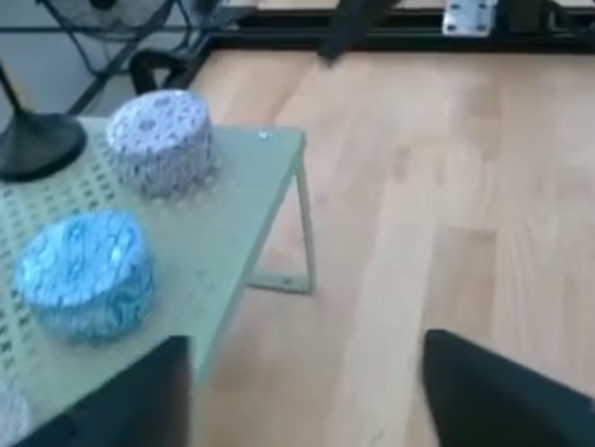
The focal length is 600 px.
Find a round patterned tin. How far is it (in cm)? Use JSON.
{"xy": [160, 127], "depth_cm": 33.2}
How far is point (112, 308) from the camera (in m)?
0.262
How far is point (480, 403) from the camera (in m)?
0.085
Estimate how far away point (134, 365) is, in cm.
9.1
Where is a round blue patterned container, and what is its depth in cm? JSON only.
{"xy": [86, 272], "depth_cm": 26.3}
